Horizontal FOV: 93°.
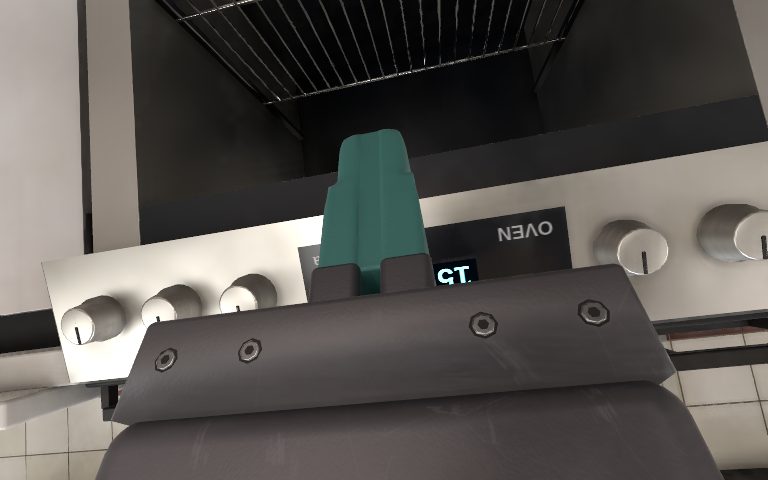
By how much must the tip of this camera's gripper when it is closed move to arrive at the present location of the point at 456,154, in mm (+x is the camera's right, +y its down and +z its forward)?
(71, -60, 221)

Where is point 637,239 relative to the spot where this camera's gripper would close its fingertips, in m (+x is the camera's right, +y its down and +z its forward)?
(0.175, 0.023, 0.120)

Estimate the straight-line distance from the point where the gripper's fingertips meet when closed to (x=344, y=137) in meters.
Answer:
0.867

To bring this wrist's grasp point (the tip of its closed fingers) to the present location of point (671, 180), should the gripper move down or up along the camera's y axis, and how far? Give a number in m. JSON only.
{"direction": "up", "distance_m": 0.021}

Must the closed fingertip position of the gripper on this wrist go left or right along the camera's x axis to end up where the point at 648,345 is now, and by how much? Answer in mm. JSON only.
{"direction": "right", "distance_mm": 41}

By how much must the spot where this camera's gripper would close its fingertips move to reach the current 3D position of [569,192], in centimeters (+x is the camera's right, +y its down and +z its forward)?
(14.4, -1.4, 15.1)

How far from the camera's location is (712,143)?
31.5cm

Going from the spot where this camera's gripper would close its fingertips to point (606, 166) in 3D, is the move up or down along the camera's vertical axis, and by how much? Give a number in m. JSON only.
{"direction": "up", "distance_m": 0.043}

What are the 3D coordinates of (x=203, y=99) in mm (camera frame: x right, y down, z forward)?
(-277, -216, 555)

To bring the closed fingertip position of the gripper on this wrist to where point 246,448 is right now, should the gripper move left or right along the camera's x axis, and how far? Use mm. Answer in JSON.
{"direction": "left", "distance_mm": 21}

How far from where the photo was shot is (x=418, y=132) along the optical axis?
923 mm

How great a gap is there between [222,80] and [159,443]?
2.232ft

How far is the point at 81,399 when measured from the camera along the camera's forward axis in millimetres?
403

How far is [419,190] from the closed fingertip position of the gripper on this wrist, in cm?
22.7

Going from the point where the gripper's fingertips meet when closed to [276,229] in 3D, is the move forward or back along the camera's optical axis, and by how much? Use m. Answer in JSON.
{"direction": "forward", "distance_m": 0.185}

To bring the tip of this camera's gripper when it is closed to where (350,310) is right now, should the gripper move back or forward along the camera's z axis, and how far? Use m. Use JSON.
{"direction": "back", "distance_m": 0.060}

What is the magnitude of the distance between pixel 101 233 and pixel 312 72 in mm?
732

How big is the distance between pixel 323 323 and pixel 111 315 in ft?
1.170

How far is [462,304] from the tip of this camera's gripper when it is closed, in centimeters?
7.5

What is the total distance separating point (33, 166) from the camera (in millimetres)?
462
